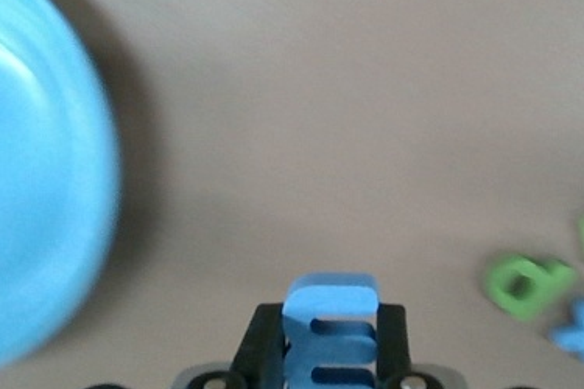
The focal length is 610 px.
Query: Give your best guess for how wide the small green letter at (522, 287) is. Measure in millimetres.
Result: approximately 30mm
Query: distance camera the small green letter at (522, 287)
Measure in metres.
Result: approximately 0.261m
